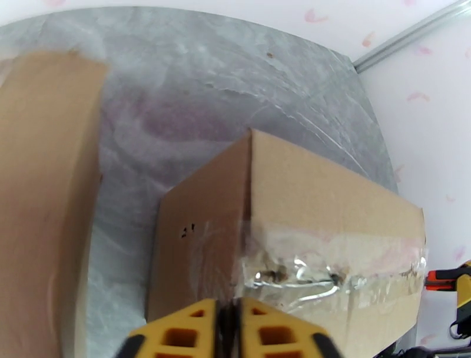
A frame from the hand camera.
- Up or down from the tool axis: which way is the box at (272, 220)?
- Up
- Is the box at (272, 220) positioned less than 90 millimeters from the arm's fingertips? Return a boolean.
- True
